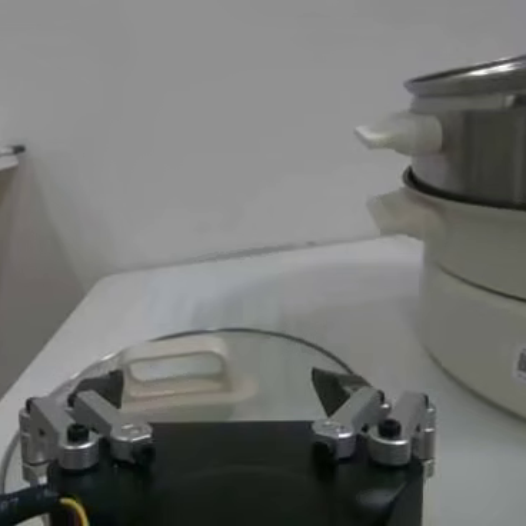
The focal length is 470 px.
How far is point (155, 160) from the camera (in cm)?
69.3
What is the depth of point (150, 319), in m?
0.560
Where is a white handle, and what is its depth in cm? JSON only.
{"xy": [179, 366], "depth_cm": 35.0}
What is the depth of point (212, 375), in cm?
34.7
